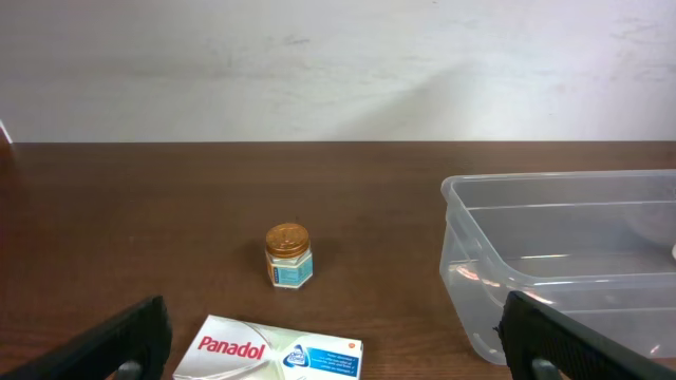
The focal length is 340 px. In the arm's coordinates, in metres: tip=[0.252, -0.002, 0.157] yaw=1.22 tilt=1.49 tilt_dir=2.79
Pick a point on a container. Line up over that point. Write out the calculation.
Container: pixel (562, 236)
Where the gripper would land: below the image
Offset right in the image ≈ 0.235 m
Offset up in the image ≈ 0.215 m
Image right, in the arm's axes = (cos(yaw), sin(yaw)) = (cos(1.22), sin(1.22)) = (0.344, 0.939)
Image up, in the arm's axes = (-sin(yaw), cos(yaw)) = (-0.939, 0.344)
Move = offset right · image right + offset up · image up = 0.235 · (0.344, 0.939) + 0.215 · (-0.939, 0.344) = (-0.121, 0.295) m
Target = tip + move = (0.252, -0.002) + (-0.121, 0.295) = (0.131, 0.293) m
Distance to move = √((-0.121)² + 0.295²) = 0.319 m
Already lined up (within 0.02 m)? 0.319 ≥ 0.02, so no
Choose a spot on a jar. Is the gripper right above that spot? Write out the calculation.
Jar: pixel (287, 238)
Where the gripper would land: below the image
Offset right in the image ≈ -0.044 m
Offset up in the image ≈ 0.180 m
Image right, in the arm's axes = (cos(yaw), sin(yaw)) = (cos(1.22), sin(1.22)) = (0.344, 0.939)
Image up, in the arm's axes = (-sin(yaw), cos(yaw)) = (-0.939, 0.344)
Move = offset right · image right + offset up · image up = -0.044 · (0.344, 0.939) + 0.180 · (-0.939, 0.344) = (-0.184, 0.021) m
Target = tip + move = (0.252, -0.002) + (-0.184, 0.021) = (0.068, 0.019) m
Distance to move = √((-0.184)² + 0.021²) = 0.185 m
Lined up (within 0.02 m)? 0.185 ≥ 0.02, so no
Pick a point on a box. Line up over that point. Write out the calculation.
Box: pixel (240, 349)
Where the gripper would land: below the image
Offset right in the image ≈ -0.066 m
Offset up in the image ≈ 0.084 m
Image right, in the arm's axes = (cos(yaw), sin(yaw)) = (cos(1.22), sin(1.22)) = (0.344, 0.939)
Image up, in the arm's axes = (-sin(yaw), cos(yaw)) = (-0.939, 0.344)
Move = offset right · image right + offset up · image up = -0.066 · (0.344, 0.939) + 0.084 · (-0.939, 0.344) = (-0.102, -0.033) m
Target = tip + move = (0.252, -0.002) + (-0.102, -0.033) = (0.150, -0.035) m
Distance to move = √((-0.102)² + (-0.033)²) = 0.107 m
Already lined up (within 0.02 m)? 0.107 ≥ 0.02, so no
